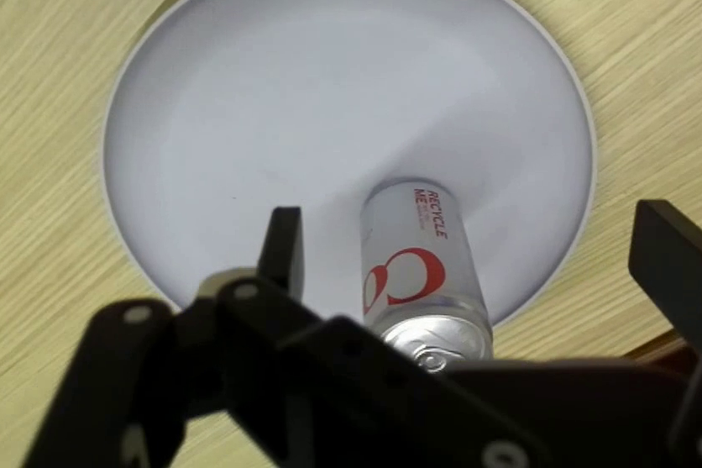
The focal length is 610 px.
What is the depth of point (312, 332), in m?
0.094
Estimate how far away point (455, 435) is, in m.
0.072
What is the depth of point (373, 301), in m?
0.278
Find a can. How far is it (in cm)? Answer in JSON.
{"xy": [427, 259], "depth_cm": 28.3}
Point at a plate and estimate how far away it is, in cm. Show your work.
Pixel: (313, 98)
Edges: (105, 118), (593, 145)
Span in the image = √((593 − 105)² + (145 − 118)²) = 489 px
Real span ≈ 25.4 cm
Distance = focal length × real span / span in the image = 610 × 25.4 / 489 = 31.7 cm
